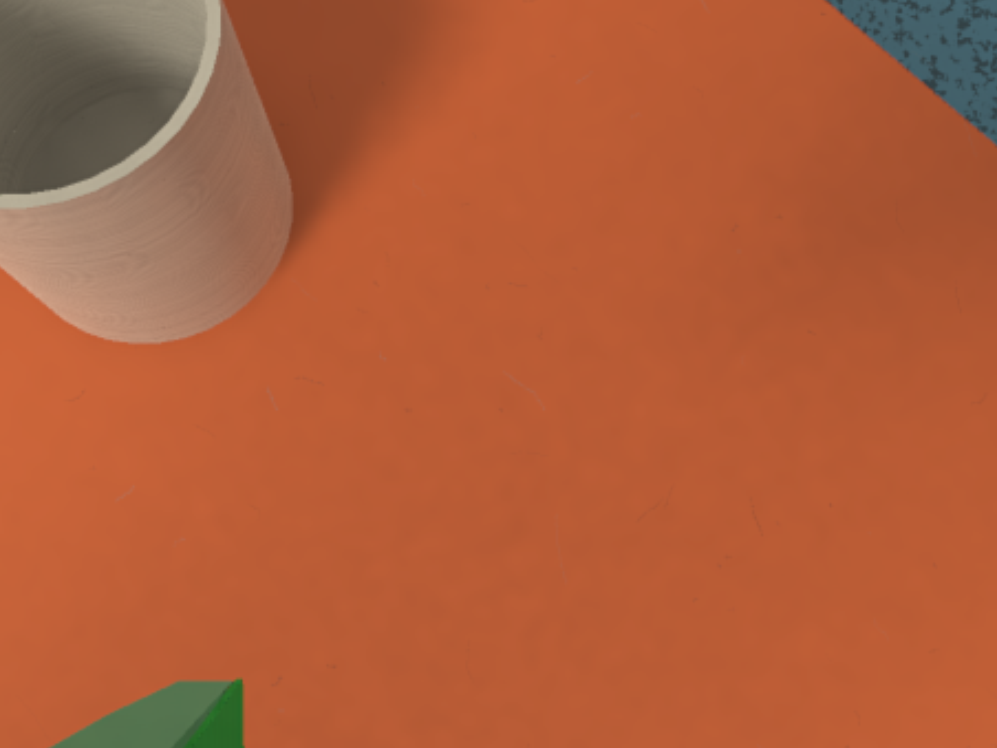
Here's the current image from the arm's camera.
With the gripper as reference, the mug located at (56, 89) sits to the left.
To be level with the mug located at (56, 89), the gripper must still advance 0.213 metres.
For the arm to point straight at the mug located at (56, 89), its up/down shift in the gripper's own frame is 0.104 metres up.
